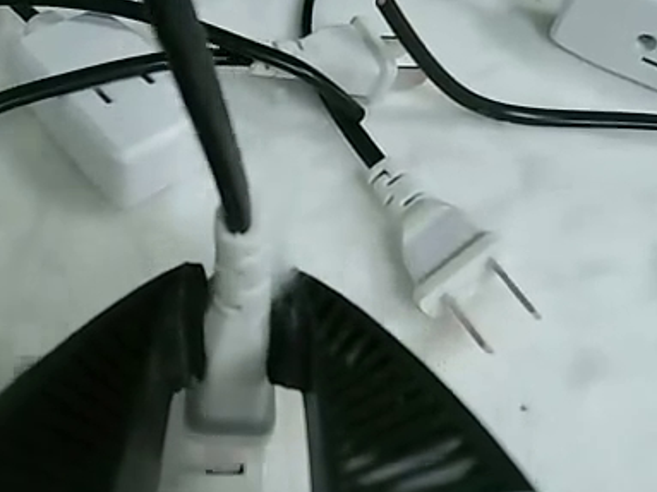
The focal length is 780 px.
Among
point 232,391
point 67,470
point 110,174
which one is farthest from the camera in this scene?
point 110,174

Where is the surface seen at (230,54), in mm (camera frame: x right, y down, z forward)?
(-23, -45, 178)

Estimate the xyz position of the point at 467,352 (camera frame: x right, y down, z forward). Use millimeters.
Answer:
(28, 21, 165)

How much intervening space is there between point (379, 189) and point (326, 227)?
0.015m

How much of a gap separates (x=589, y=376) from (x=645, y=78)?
0.281 ft

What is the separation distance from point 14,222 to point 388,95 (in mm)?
94

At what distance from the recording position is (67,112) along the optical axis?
6.39 inches

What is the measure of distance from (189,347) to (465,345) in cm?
6.6

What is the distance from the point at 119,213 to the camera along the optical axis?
0.560 ft

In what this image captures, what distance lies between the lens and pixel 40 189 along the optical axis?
171 millimetres

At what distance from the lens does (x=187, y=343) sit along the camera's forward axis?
0.121 metres

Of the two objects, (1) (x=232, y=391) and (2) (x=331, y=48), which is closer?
(1) (x=232, y=391)

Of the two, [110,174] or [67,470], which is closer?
[67,470]

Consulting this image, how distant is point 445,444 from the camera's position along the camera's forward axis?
0.096 m

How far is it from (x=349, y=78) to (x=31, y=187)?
0.079 meters

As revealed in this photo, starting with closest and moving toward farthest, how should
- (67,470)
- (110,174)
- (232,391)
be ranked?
1. (67,470)
2. (232,391)
3. (110,174)

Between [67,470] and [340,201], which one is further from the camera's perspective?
[340,201]

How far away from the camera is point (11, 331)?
15.4 cm

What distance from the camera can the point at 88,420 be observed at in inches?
3.75

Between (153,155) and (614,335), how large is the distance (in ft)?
0.338

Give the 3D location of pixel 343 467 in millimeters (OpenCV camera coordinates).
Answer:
(2, 25, 92)

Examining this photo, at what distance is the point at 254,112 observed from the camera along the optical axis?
0.186 m

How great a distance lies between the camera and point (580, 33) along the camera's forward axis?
207mm
